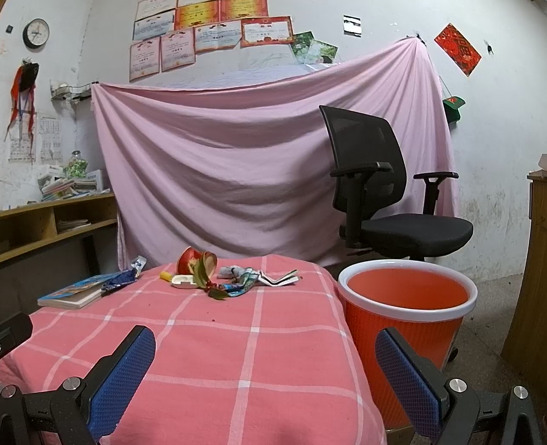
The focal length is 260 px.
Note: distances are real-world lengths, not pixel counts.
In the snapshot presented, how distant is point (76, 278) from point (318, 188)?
141.4 centimetres

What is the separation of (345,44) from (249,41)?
0.52 meters

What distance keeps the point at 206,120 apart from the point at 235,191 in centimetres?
38.3

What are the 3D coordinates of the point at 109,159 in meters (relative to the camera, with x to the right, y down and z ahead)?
(-0.822, -0.345, 1.129)

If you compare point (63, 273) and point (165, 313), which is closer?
point (165, 313)

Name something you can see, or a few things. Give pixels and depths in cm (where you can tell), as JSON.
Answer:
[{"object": "black office chair", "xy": [385, 197], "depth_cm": 116.2}, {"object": "orange bucket", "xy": [406, 308]}]

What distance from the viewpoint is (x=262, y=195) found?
121.7 cm

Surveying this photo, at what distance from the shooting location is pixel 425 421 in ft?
0.17

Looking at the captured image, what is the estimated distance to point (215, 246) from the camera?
4.052ft

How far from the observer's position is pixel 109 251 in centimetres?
132.2

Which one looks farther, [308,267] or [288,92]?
[288,92]

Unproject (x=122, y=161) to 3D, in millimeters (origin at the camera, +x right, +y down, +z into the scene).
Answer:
(-759, -328, 1159)

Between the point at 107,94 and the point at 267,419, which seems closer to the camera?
the point at 267,419

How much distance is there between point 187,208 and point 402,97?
1249 millimetres

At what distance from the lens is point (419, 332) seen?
314mm

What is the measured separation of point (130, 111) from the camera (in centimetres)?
114.7

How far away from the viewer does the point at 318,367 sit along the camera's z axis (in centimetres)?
21.3

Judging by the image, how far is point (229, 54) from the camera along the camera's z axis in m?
1.19
